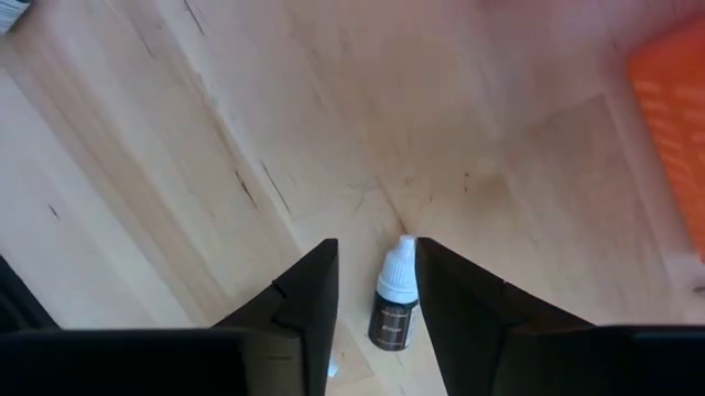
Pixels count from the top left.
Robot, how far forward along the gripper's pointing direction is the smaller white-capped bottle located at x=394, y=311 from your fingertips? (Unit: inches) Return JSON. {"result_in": 0.9}
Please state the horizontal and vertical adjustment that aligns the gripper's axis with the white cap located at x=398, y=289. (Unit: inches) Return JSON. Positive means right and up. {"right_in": 0.3, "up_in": -1.1}
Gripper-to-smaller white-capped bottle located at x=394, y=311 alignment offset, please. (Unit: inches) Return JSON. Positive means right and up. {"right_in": 0.3, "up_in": -1.5}
